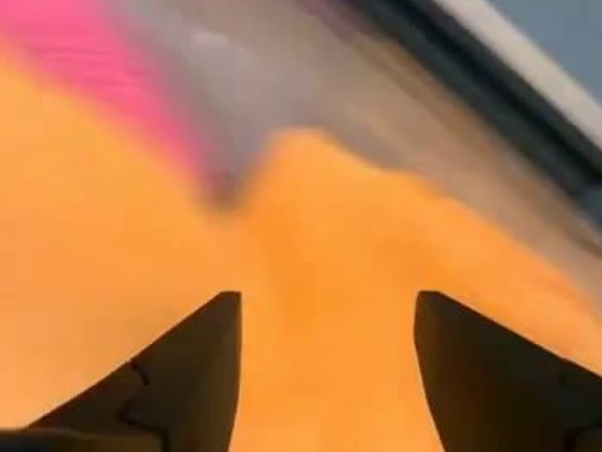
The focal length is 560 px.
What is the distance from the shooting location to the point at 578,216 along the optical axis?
22.3cm

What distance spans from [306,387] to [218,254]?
2.40 inches

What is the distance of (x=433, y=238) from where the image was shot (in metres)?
0.217

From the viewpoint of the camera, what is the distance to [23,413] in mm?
201

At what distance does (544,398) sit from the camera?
0.219 feet

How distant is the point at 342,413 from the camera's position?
0.215m

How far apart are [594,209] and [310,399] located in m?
0.133

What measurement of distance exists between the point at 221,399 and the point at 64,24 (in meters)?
0.165

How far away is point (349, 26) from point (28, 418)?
188mm

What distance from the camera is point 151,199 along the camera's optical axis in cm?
20.1

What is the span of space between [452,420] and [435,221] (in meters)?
0.133

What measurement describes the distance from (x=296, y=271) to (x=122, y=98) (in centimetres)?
9.0

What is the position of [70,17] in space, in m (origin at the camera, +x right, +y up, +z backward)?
(-0.083, 0.075, -0.195)

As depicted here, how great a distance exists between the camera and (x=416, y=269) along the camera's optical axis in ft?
0.710

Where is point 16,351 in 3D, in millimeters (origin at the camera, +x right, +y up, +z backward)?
(-104, -46, -200)

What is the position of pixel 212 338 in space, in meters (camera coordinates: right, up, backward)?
(-0.013, -0.017, -0.082)

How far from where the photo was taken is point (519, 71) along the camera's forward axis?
208 millimetres

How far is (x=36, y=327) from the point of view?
0.655 feet
